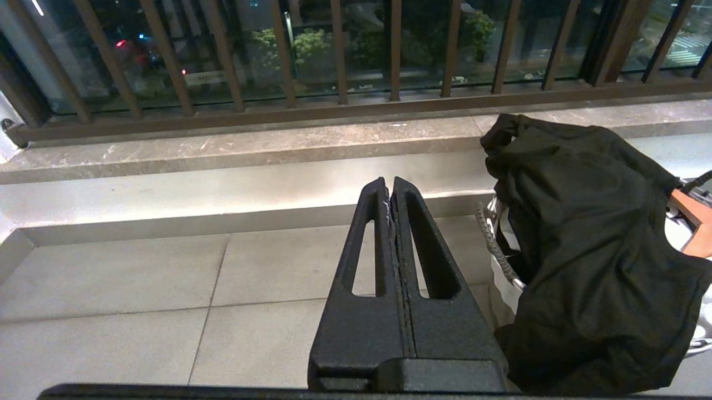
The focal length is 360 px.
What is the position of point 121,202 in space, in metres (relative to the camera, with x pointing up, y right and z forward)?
(0.002, -0.620, 0.958)

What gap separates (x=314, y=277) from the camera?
35.32 inches

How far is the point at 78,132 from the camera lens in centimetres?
90.1

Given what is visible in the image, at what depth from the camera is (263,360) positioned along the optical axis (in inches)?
29.91

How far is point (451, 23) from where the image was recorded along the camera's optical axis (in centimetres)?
77.8

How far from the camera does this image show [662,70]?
2.940 feet

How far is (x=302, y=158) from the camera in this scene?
855 mm

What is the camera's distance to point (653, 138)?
34.63 inches

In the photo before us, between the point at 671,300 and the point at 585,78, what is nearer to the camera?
the point at 671,300

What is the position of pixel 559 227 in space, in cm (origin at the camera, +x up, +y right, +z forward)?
(-3.2, 26.9, 47.6)

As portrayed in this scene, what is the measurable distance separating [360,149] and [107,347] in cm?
72.3

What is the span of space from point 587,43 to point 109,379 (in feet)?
4.29

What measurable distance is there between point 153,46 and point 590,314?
0.96 m

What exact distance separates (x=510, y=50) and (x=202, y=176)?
0.81 m

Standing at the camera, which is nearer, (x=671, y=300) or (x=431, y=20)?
(x=671, y=300)

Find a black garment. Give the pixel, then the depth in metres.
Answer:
(589, 244), 0.456 metres

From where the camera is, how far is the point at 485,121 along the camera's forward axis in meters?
0.89
